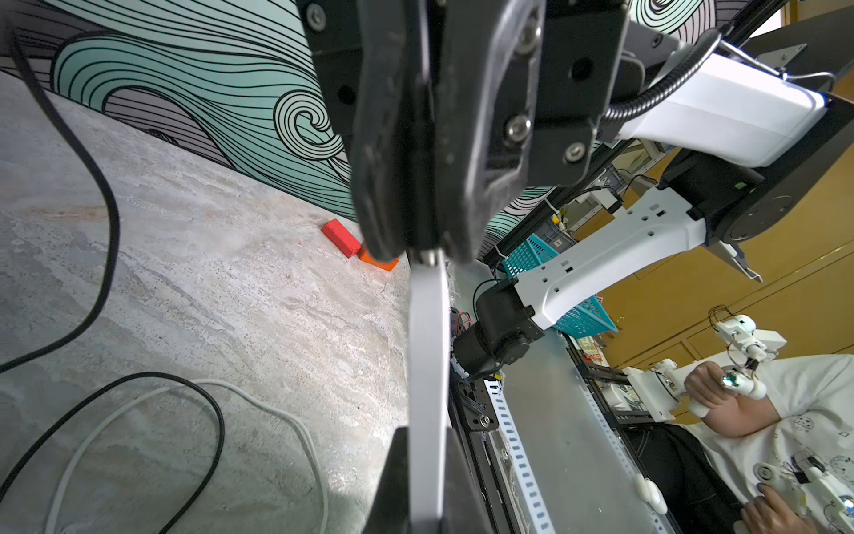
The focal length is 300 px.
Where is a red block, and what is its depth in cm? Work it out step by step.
Location: (336, 232)
Endpoints: (326, 222), (356, 253)
Span in the image = sqrt((356 - 326)**2 + (253 - 222)**2) = 43 px
True span ~ 6.3 cm
Distance from the camera = focal length * true span / span in the image = 300 * 6.3 / 43 = 44.0 cm
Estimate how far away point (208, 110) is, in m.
0.421
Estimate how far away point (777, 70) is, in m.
0.226
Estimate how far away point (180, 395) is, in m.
0.237
